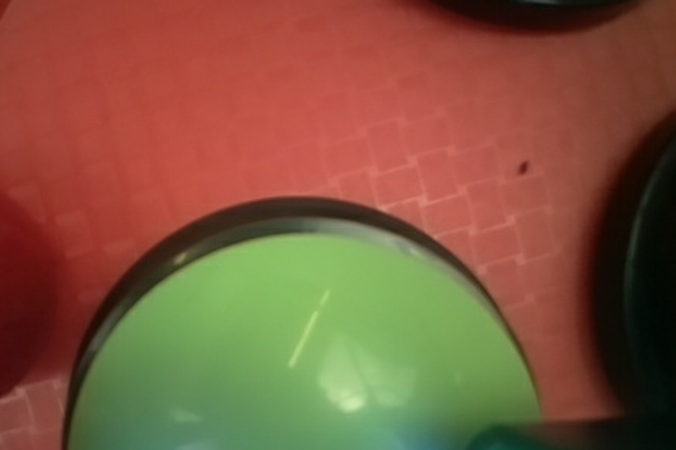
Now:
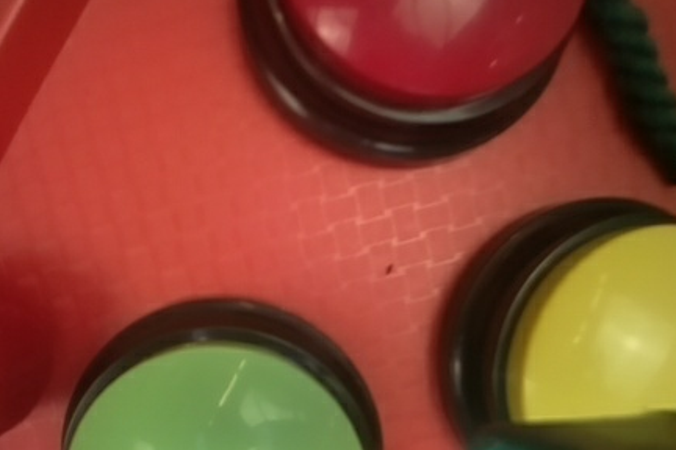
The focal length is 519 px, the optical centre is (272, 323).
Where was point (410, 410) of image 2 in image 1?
[556, 367]
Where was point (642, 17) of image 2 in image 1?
out of view
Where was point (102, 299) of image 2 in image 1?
[125, 213]
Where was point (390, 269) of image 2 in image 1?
[524, 168]
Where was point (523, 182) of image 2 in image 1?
out of view
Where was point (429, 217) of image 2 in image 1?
[573, 98]
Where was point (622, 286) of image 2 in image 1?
out of view
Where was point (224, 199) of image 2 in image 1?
[294, 72]
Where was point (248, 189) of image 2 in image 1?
[327, 59]
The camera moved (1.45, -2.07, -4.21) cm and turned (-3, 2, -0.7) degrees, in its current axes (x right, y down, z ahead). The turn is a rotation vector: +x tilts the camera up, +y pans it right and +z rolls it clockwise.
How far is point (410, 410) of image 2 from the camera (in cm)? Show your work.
Same point in image 1: (556, 367)
Lens distortion: too large to triangulate
Depth ≈ 14.7 cm
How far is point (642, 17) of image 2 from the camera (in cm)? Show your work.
Same point in image 1: out of view, so can't triangulate
Depth ≈ 12.9 cm
